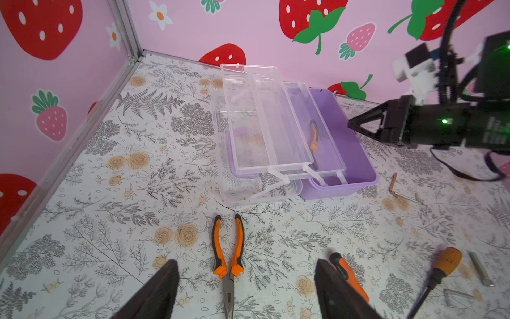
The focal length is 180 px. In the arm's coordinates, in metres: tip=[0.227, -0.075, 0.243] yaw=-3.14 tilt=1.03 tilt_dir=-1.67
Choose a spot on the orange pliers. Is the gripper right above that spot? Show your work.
Orange pliers: at (236, 267)
Going straight down, the gripper lands at: (223, 281)
Gap right in the image ~ 0.020 m
Gap up in the image ~ 0.018 m
Image right, in the arm's axes = (cos(yaw), sin(yaw)) = (cos(-3.14), sin(-3.14)) = (-1.000, -0.002)
Image up, in the arm's axes = (-sin(yaw), cos(yaw)) = (0.002, -1.000)
Move = gap right * image right + gap up * image up = 0.020 * (-1.000, -0.002) + 0.018 * (0.002, -1.000) = (-0.020, -0.018) m
Goal = tip + move = (0.227, -0.075) + (-0.020, -0.018) = (0.207, -0.093) m
Distance to move = sqrt((-0.020)**2 + (-0.018)**2) = 0.027 m
Lined up (within 0.02 m)? 0.027 >= 0.02, so no
